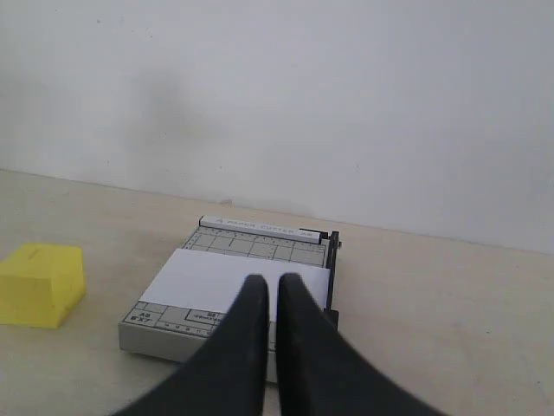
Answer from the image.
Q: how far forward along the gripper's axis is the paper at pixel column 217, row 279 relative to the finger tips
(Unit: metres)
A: 0.30
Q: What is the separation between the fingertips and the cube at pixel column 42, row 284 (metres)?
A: 0.38
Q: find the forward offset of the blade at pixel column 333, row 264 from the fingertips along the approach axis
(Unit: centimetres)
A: 32
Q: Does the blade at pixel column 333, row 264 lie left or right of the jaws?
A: right
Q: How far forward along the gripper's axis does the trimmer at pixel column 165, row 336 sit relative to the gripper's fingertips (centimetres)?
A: 21
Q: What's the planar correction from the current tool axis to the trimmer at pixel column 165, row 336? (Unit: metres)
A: 0.10 left and 0.19 down
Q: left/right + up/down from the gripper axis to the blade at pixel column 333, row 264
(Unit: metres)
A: 0.07 right and 0.18 down
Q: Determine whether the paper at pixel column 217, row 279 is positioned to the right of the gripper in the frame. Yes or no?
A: No.
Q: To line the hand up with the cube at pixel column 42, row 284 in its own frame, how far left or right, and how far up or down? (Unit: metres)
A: 0.22 left and 0.16 down
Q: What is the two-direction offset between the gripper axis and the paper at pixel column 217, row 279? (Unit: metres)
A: 0.06 left and 0.18 down
